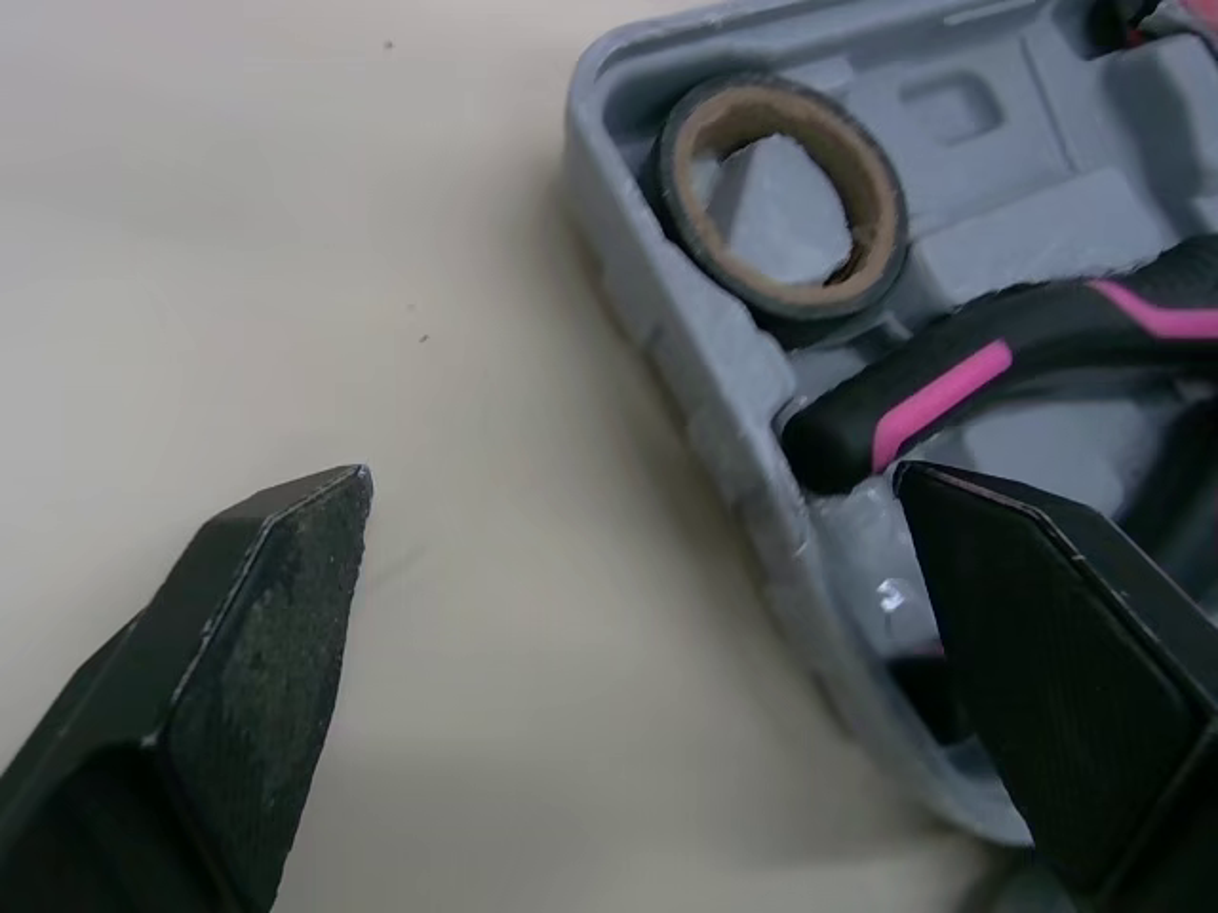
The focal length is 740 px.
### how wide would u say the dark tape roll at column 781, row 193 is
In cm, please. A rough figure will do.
4 cm

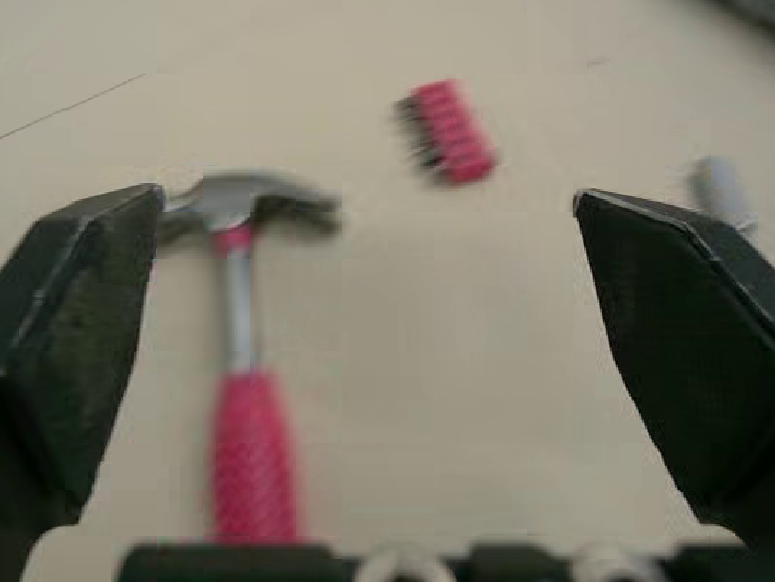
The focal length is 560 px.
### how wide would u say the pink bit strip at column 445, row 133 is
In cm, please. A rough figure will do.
3 cm

